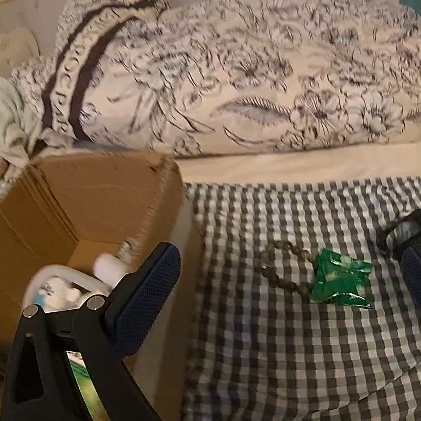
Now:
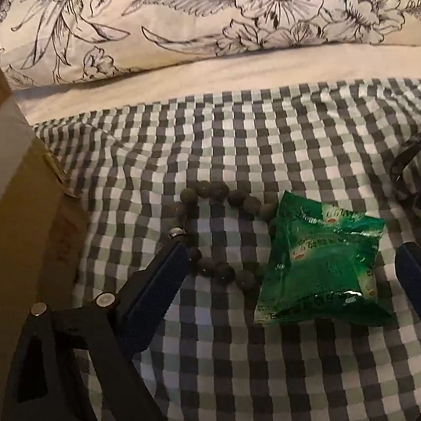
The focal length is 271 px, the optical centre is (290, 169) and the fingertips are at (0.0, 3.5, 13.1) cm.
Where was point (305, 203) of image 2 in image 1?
[332, 254]
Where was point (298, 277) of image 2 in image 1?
[329, 287]
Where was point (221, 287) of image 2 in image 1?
[289, 293]
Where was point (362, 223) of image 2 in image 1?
[361, 265]
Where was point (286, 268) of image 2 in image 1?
[323, 283]
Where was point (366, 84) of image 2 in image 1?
[371, 183]
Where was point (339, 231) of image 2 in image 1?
[349, 268]
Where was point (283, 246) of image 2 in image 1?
[321, 274]
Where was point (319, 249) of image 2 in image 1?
[339, 275]
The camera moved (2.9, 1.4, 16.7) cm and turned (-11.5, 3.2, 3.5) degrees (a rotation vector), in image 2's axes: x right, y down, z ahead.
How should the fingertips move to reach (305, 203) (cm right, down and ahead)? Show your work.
Match in image 1: (332, 254)
Lens distortion: too large to triangulate
Depth ≈ 16.8 cm
Right of the camera = (x − centre x) × depth / focal length = (305 − 290) × 16.8 / 271 = 0.9 cm
Down from the camera = (y − centre y) × depth / focal length = (203 − 169) × 16.8 / 271 = 2.1 cm
From the fingertips = (right, down, depth) − fingertips = (0.9, 2.1, 16.8) − (0.0, 3.5, 13.1) = (0.9, -1.4, 3.7) cm
Would the fingertips close on that exact spot? no
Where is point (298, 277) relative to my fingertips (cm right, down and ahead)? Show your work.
Match in image 1: (329, 287)
Lens distortion: too large to triangulate
Depth ≈ 12.6 cm
Right of the camera ≈ 0.4 cm
Down from the camera ≈ 5.3 cm
From the fingertips = (right, down, depth) − fingertips = (0.4, 5.3, 12.6) − (0.0, 3.5, 13.1) = (0.4, 1.8, -0.5) cm
Would the fingertips close on that exact spot? maybe
